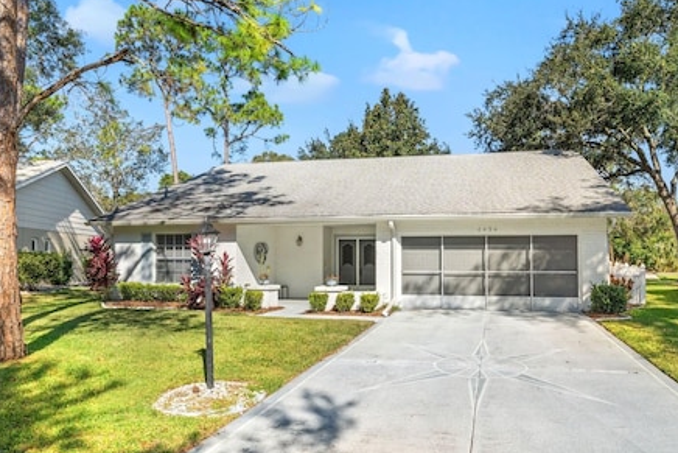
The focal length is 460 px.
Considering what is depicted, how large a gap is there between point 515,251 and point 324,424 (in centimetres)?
908

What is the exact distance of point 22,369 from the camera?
6.66 meters

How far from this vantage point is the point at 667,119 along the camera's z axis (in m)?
15.6

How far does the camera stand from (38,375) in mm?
6380

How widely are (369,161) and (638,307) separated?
10352 millimetres

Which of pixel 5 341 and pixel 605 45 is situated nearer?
pixel 5 341

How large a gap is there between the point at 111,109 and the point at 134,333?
4.64 meters

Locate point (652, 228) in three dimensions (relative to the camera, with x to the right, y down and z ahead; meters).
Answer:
(22.94, 0.10, 31.11)

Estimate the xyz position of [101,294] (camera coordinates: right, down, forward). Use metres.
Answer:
(-7.91, 2.39, 16.46)

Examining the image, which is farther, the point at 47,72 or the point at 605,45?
the point at 605,45

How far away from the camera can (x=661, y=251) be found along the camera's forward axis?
89.1 feet

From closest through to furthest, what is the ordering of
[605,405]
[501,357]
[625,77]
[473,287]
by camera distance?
[605,405] < [501,357] < [473,287] < [625,77]

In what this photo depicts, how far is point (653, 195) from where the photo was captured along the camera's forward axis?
99.7ft

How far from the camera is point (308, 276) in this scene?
15.6 m

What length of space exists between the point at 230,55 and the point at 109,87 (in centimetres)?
357

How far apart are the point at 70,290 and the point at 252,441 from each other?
683 inches

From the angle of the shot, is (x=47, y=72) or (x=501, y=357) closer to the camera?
(x=501, y=357)

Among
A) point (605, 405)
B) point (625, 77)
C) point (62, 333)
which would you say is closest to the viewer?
point (605, 405)

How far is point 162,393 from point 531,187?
11.2 meters

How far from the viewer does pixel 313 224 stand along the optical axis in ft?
48.3

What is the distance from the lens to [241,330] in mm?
9540

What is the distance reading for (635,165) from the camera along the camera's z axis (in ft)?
69.0

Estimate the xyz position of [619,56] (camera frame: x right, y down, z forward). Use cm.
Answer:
(1164, -698, 1828)
